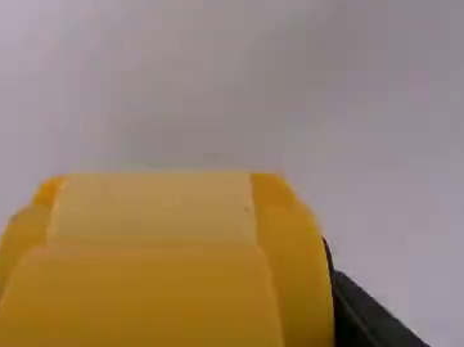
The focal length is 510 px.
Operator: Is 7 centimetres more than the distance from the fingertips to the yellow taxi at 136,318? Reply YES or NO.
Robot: YES
